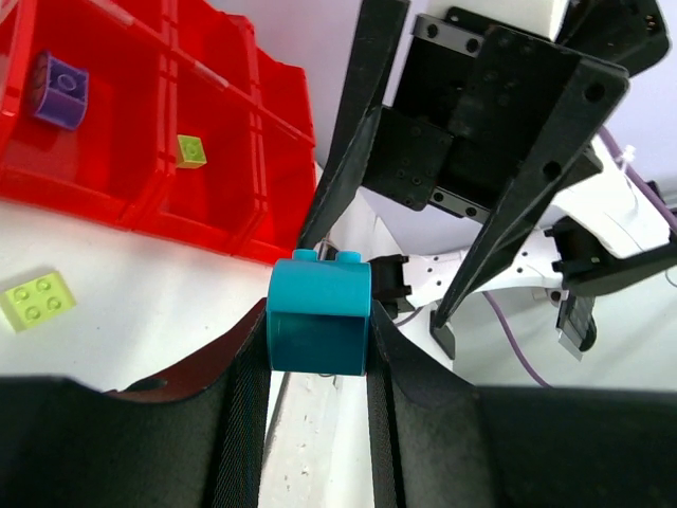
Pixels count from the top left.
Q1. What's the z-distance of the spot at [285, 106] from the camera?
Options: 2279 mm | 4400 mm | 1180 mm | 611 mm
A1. 611 mm

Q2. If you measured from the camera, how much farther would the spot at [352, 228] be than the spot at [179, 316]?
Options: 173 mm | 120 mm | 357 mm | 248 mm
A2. 357 mm

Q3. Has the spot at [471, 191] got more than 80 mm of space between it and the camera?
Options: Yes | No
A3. Yes

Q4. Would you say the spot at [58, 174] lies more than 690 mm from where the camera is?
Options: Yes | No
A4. No

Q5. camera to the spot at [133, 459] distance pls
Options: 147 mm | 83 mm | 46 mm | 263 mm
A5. 46 mm

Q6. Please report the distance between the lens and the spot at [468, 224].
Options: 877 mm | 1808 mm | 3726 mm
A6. 877 mm

